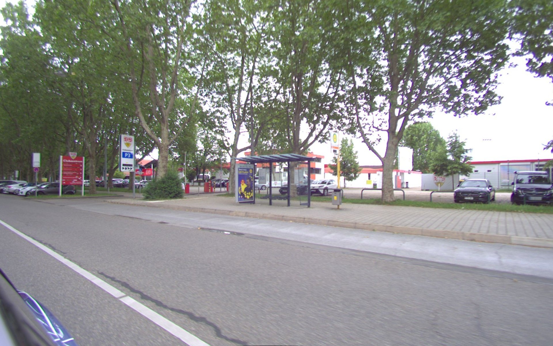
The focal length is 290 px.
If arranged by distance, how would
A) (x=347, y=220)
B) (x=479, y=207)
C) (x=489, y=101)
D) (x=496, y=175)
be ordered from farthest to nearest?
1. (x=496, y=175)
2. (x=489, y=101)
3. (x=479, y=207)
4. (x=347, y=220)

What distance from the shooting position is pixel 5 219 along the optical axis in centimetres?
1100

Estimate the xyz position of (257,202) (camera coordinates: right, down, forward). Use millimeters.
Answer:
(-907, 1783, 17080)

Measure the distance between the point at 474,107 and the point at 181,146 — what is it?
112 ft

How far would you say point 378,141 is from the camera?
20.3 m

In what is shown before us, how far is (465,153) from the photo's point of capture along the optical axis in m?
32.8

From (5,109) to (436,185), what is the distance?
5816cm

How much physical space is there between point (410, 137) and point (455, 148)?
20351 millimetres

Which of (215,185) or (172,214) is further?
(215,185)

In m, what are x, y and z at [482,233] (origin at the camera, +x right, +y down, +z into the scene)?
(5.47, 1.56, 7.49)

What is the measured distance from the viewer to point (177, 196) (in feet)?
69.9

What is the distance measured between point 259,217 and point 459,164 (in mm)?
29414

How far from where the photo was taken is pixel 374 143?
67.8ft

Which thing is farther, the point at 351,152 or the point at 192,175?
the point at 192,175

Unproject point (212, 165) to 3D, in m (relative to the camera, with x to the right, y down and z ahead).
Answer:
(-12.61, -1.25, 60.26)

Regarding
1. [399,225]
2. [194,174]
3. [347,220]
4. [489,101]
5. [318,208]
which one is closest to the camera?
[399,225]

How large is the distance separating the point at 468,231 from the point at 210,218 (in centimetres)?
895

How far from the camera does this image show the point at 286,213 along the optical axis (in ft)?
38.6

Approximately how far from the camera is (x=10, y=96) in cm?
3446

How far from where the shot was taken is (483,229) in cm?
798

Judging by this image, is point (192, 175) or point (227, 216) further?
point (192, 175)

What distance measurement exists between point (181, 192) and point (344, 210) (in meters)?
13.5

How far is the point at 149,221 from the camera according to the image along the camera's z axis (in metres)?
11.4
